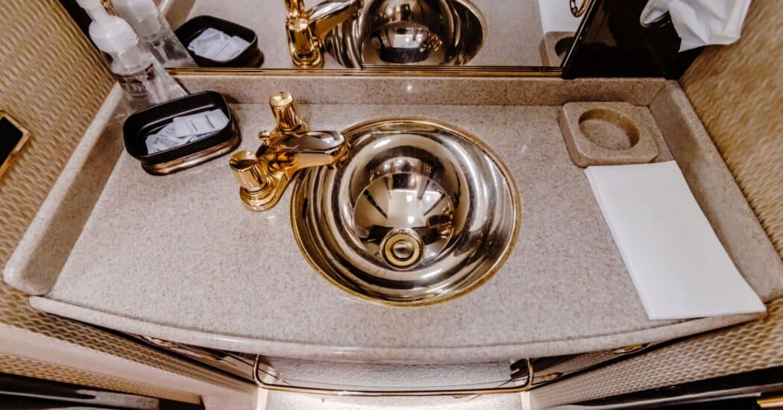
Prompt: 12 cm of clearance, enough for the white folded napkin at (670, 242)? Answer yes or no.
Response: yes

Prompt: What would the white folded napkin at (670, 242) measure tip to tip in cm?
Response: 19.0

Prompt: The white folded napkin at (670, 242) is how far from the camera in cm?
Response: 45.8

